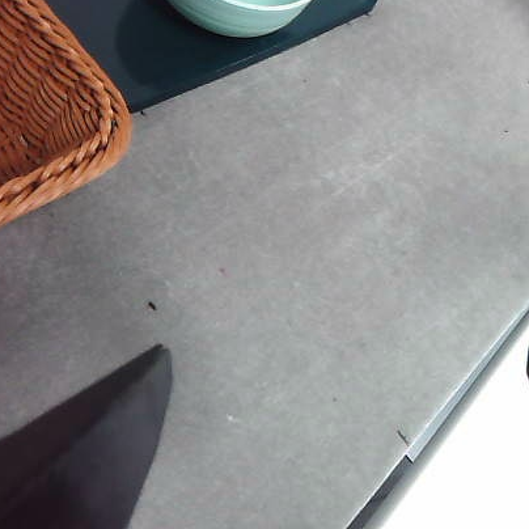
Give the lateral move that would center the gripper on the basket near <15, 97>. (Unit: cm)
Approximately 17.6 cm left.
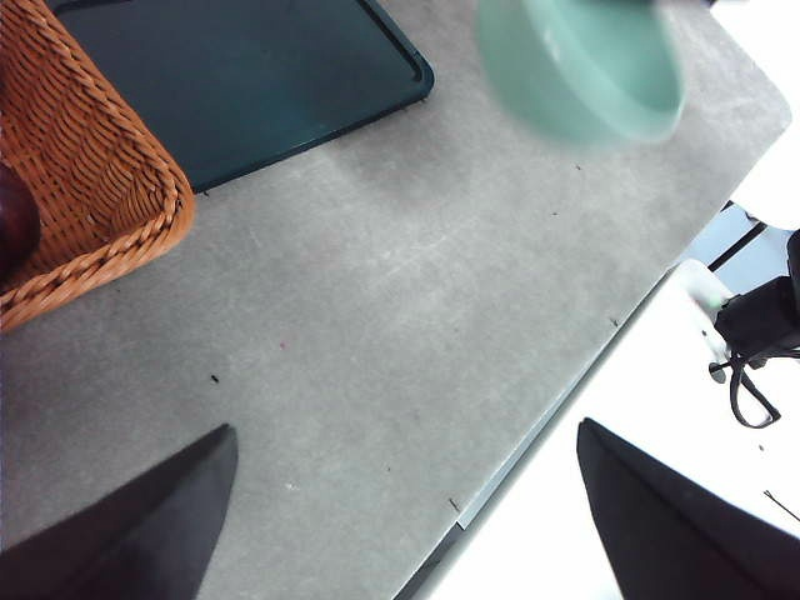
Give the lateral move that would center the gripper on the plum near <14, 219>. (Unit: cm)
Approximately 17.4 cm left.
